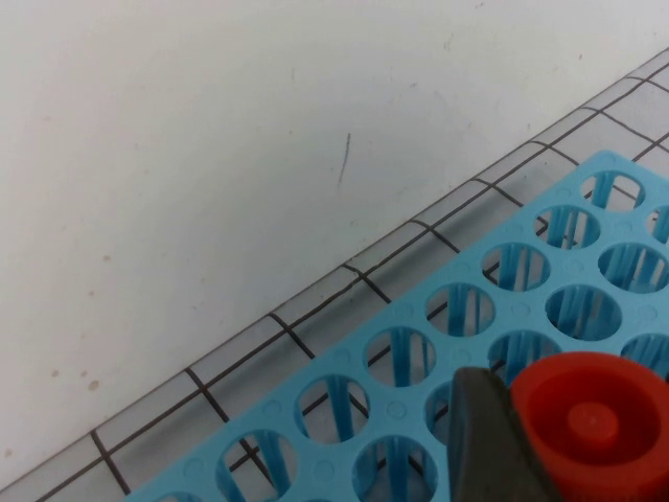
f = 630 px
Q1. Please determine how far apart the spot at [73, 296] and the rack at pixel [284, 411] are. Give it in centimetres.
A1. 10.6 centimetres

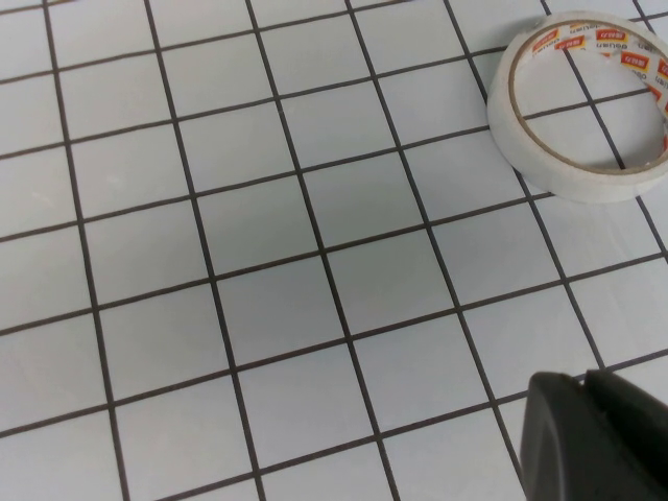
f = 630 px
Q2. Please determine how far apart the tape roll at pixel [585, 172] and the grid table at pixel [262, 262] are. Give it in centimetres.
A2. 15.1 centimetres

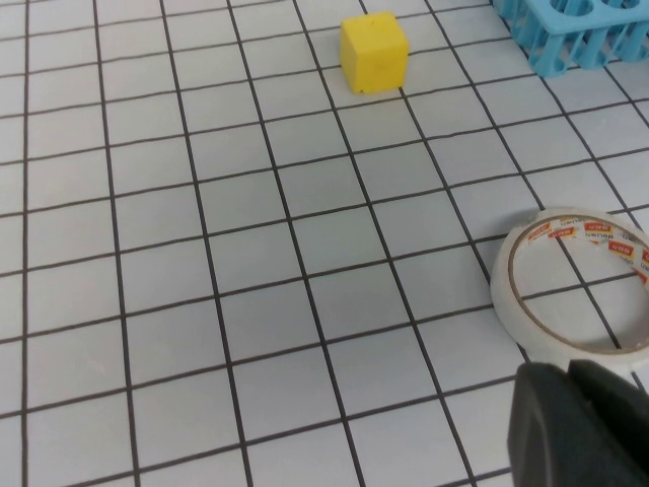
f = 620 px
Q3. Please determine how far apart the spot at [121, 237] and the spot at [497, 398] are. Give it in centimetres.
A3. 23.0 centimetres

